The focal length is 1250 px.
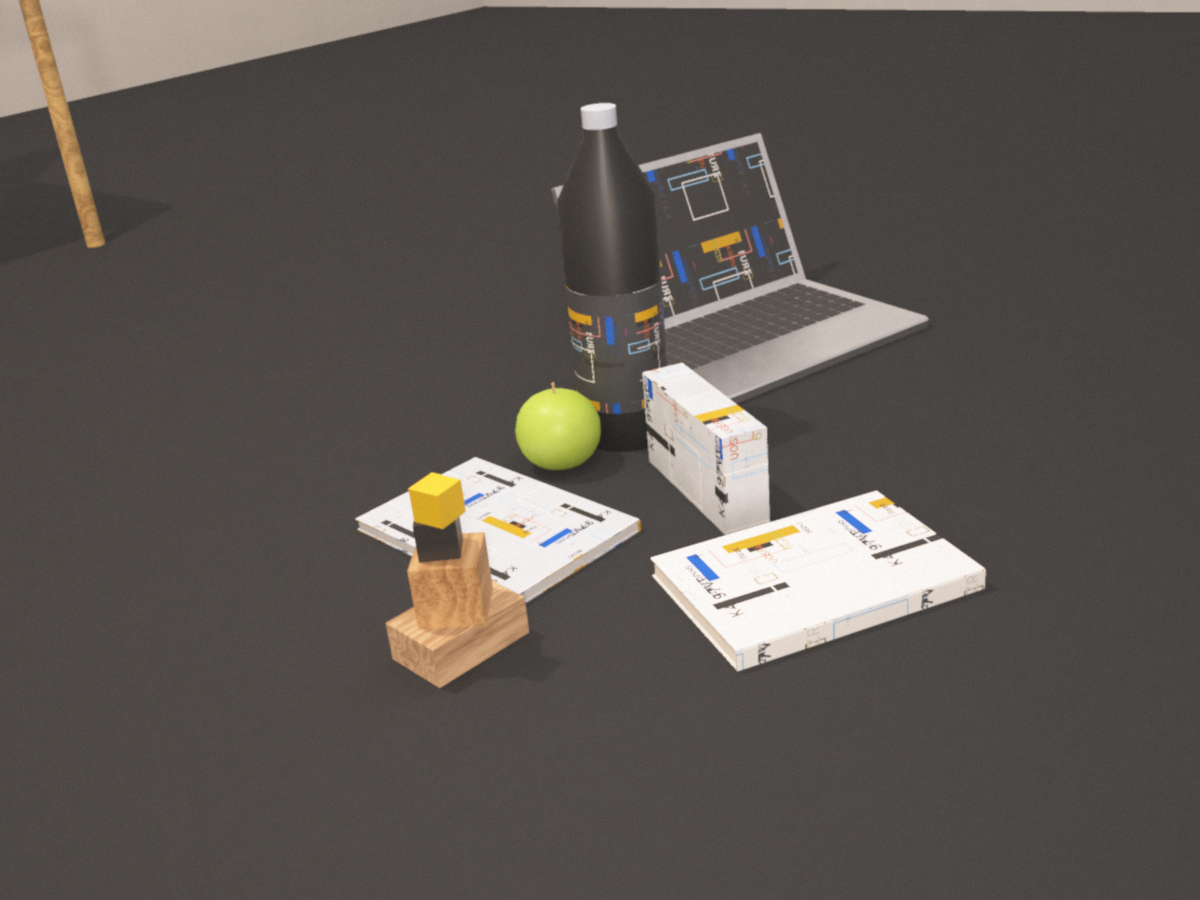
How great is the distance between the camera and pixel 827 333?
136.6cm

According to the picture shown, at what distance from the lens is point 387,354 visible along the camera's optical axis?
1460mm

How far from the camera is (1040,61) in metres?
2.671

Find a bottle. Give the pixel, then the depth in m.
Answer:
(612, 279), 1.102 m

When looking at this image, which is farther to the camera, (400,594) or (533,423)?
(533,423)

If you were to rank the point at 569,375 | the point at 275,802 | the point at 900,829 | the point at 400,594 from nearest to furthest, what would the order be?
the point at 900,829
the point at 275,802
the point at 400,594
the point at 569,375

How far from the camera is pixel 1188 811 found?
2.321 feet

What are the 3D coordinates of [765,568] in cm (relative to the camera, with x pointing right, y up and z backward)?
(12.5, -8.9, -94.3)

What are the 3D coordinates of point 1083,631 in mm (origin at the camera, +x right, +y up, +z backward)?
(334, -126, -866)

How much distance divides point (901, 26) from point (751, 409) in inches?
92.74

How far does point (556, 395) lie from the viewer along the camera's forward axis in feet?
3.708

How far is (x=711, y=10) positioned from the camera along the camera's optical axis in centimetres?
383.3

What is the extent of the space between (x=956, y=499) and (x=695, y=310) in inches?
19.25

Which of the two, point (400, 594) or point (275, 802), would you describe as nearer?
point (275, 802)

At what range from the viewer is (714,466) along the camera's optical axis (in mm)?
1010

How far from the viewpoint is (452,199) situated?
207.1 centimetres

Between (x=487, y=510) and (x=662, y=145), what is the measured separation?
1370mm

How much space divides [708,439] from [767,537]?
9.2cm
